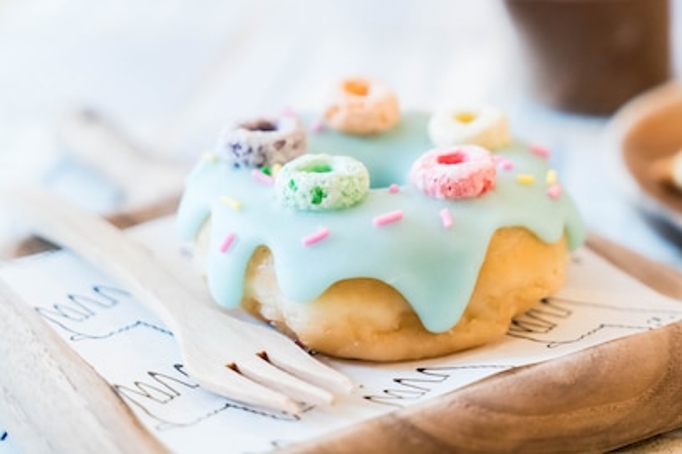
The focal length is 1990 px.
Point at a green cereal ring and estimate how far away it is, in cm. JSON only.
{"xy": [322, 183], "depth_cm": 38.4}
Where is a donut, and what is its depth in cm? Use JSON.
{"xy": [386, 243], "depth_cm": 37.9}
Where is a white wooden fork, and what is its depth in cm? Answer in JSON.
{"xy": [193, 315], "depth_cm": 38.9}
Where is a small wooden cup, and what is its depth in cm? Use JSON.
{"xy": [592, 29], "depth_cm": 55.1}
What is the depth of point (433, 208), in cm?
39.0
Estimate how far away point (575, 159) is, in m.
0.54
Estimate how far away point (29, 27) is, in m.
0.66
